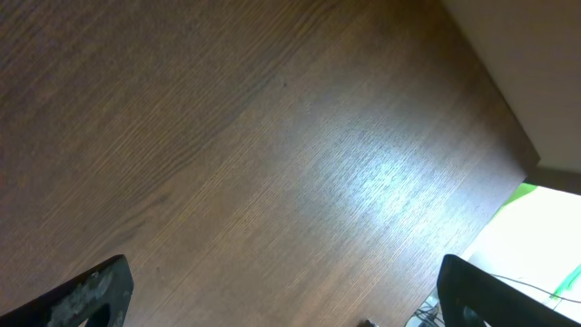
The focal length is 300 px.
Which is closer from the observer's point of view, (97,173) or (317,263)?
(97,173)

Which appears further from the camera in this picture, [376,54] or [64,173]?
[376,54]

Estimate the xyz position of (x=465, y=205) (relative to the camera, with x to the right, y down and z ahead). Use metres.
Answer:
(0.255, 0.062, 0.421)

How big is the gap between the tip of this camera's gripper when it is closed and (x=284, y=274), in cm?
28.4

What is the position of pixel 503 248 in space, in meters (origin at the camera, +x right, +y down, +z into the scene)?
(0.579, 0.231, 0.783)

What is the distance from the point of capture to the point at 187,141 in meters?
0.30

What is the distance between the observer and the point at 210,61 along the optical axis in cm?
29.1

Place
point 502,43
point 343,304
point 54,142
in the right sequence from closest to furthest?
1. point 54,142
2. point 502,43
3. point 343,304

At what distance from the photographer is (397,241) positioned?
15.67 inches

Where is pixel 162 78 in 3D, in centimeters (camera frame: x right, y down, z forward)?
(-12.1, -8.0, 28.2)

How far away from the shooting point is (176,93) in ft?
0.94

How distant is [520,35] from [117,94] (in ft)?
1.37

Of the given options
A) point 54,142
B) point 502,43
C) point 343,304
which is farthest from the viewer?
point 343,304

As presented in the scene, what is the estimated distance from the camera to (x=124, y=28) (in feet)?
0.87

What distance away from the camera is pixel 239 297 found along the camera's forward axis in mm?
348

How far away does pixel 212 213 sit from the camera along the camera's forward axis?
1.050ft

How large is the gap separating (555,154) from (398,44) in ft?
0.94

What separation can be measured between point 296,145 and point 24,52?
0.852 feet

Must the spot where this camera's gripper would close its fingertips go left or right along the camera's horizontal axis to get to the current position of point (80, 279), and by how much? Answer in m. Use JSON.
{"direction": "left", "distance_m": 0.052}

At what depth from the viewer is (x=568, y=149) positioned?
38.6 centimetres

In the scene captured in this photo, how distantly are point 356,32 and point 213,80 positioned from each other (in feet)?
0.55

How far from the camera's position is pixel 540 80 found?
1.108 feet

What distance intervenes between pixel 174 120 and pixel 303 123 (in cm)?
13.5

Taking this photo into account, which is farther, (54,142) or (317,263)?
(317,263)

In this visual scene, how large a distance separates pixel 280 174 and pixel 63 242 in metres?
0.23

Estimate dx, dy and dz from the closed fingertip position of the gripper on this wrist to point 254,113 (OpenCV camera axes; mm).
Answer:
(-35, -86, 218)

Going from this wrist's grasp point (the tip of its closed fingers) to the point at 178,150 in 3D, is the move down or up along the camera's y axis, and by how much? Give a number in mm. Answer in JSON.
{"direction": "up", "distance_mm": 47}
